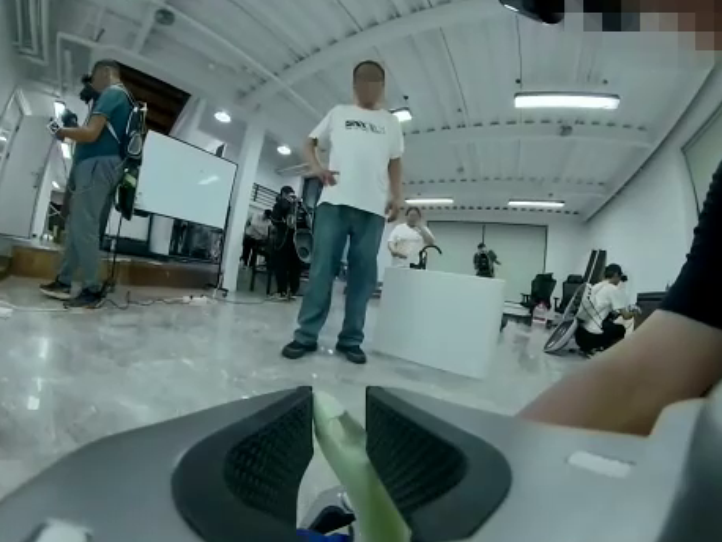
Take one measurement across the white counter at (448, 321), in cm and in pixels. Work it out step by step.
Real size ≈ 70.9 cm
Endpoints: (379, 307), (498, 331)
Size in pixels = √((498 − 379)² + (331 − 307)²) = 121 px
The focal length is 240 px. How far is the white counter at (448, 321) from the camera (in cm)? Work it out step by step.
Distance = focal length × real size / size in pixels = 240 × 70.9 / 121 = 140.6 cm
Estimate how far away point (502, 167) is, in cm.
361.1
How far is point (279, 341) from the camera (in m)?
1.41
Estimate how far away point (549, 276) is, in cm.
394.0
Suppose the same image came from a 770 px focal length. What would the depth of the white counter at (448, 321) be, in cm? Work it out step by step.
Distance = focal length × real size / size in pixels = 770 × 70.9 / 121 = 451.2 cm
